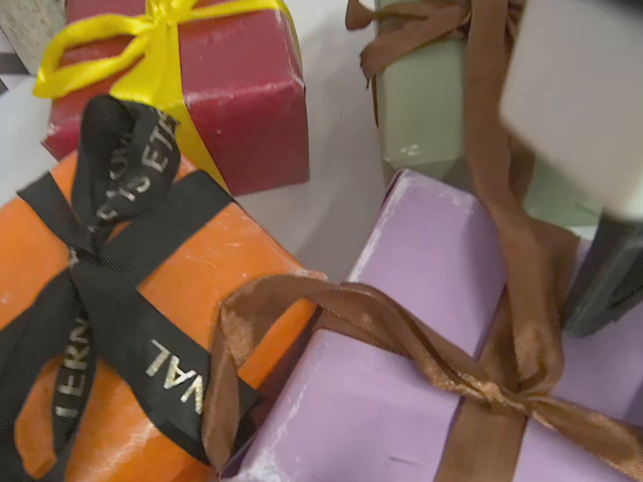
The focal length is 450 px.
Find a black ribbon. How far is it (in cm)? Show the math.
Position in the image: (91, 318)
Endpoints: (66, 469), (103, 97)
Apparent size = √((103 - 66)² + (469 - 97)²) = 374 px
True size ≈ 13.4 cm
Depth = focal length × true size / apparent size = 450 × 13.4 / 374 = 16.1 cm
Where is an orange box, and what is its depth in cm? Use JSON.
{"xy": [131, 473], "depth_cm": 15.4}
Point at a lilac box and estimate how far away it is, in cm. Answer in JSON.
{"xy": [335, 473], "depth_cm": 14.1}
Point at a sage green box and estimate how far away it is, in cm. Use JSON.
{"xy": [420, 84], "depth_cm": 23.6}
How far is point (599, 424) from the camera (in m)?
0.137
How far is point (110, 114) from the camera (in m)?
0.190
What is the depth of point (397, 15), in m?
0.258
